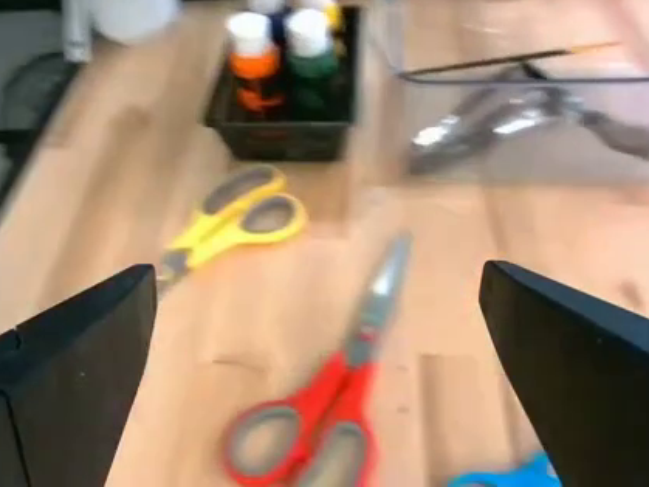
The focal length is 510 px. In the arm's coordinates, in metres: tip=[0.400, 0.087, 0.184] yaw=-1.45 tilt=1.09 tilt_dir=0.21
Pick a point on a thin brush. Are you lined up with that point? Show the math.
Thin brush: pixel (519, 58)
Going straight down, the gripper lands: below the image
Error right in the image ≈ 0.164 m
Error up in the image ≈ 0.319 m
Image right, in the arm's axes = (cos(yaw), sin(yaw)) = (cos(-1.45), sin(-1.45)) = (0.121, -0.993)
Image up, in the arm's axes = (-sin(yaw), cos(yaw)) = (0.993, 0.121)
Move = error right * image right + error up * image up = 0.164 * (0.121, -0.993) + 0.319 * (0.993, 0.121) = (0.337, -0.124) m
Goal = tip + move = (0.400, 0.087) + (0.337, -0.124) = (0.737, -0.037) m
Distance to move = sqrt(0.337^2 + (-0.124)^2) = 0.359 m
Lined up (within 0.02 m)? 0.359 >= 0.02, so no
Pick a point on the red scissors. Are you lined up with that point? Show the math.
Red scissors: pixel (326, 394)
Going straight down, the gripper lands: below the image
Error right in the image ≈ -0.019 m
Error up in the image ≈ 0.046 m
Image right, in the arm's axes = (cos(yaw), sin(yaw)) = (cos(-1.45), sin(-1.45)) = (0.121, -0.993)
Image up, in the arm's axes = (-sin(yaw), cos(yaw)) = (0.993, 0.121)
Move = error right * image right + error up * image up = -0.019 * (0.121, -0.993) + 0.046 * (0.993, 0.121) = (0.043, 0.024) m
Goal = tip + move = (0.400, 0.087) + (0.043, 0.024) = (0.443, 0.111) m
Distance to move = sqrt(0.043^2 + 0.024^2) = 0.049 m
Lined up (within 0.02 m)? 0.049 >= 0.02, so no
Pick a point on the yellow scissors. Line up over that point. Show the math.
Yellow scissors: pixel (233, 224)
Going straight down, the gripper lands: below the image
Error right in the image ≈ -0.077 m
Error up in the image ≈ 0.168 m
Image right, in the arm's axes = (cos(yaw), sin(yaw)) = (cos(-1.45), sin(-1.45)) = (0.121, -0.993)
Image up, in the arm's axes = (-sin(yaw), cos(yaw)) = (0.993, 0.121)
Move = error right * image right + error up * image up = -0.077 * (0.121, -0.993) + 0.168 * (0.993, 0.121) = (0.158, 0.097) m
Goal = tip + move = (0.400, 0.087) + (0.158, 0.097) = (0.558, 0.184) m
Distance to move = sqrt(0.158^2 + 0.097^2) = 0.185 m
Lined up to begin with (within 0.02 m)? 0.185 >= 0.02, so no
